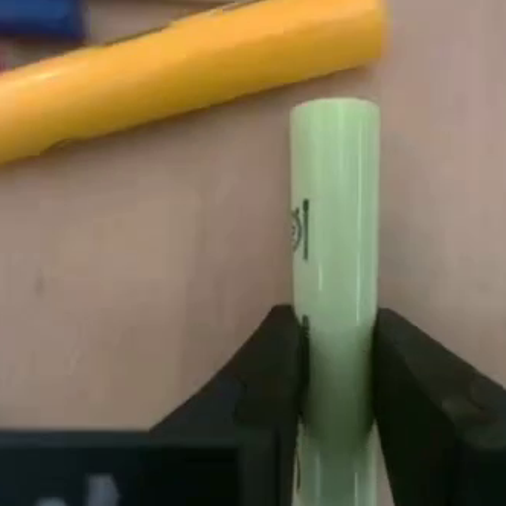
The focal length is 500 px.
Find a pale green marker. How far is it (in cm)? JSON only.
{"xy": [333, 246], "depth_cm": 8.9}
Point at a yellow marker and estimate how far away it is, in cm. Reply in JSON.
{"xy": [101, 89], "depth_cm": 10.3}
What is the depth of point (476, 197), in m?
0.121
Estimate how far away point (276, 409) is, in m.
0.066
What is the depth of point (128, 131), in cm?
11.6
